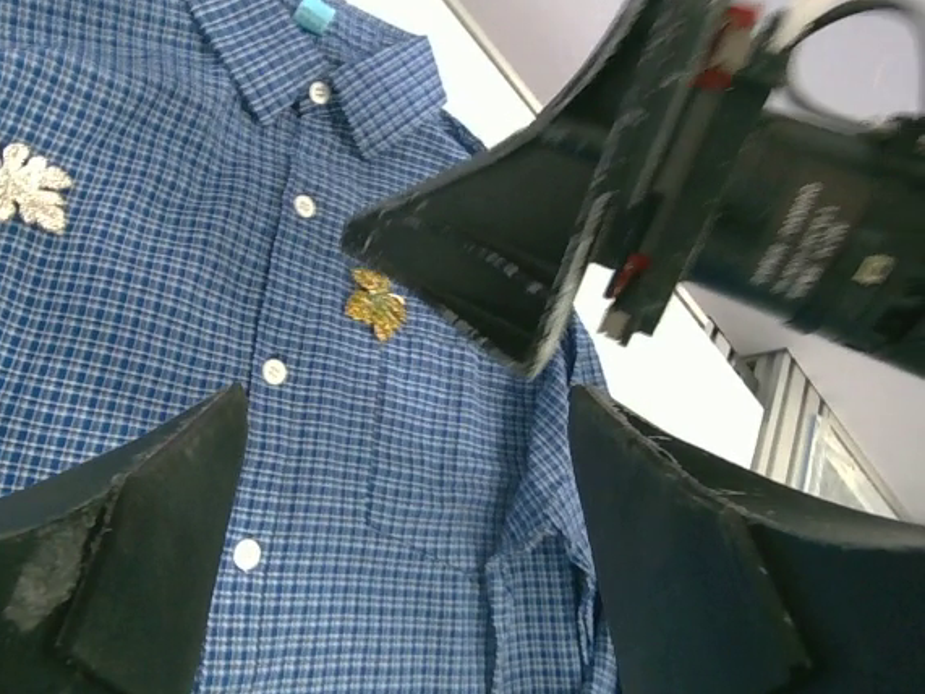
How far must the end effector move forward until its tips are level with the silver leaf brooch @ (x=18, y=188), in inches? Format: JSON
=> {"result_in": 5.3}
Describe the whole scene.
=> A blue and white checked button-up shirt is laid out on a white surface, with a silvery leaf shape, a gold leaf shape and a small turquoise block on it. A black robotic gripper arm reaches in from the upper right, and dark gripper fingers show at the lower left and right edges.
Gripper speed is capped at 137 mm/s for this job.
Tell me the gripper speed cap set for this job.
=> 137 mm/s
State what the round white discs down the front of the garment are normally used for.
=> Fastening the shirt closed
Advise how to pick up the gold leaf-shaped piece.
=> Grip it gently by its edges so it doesn't bend and the fabric under it isn't snagged.
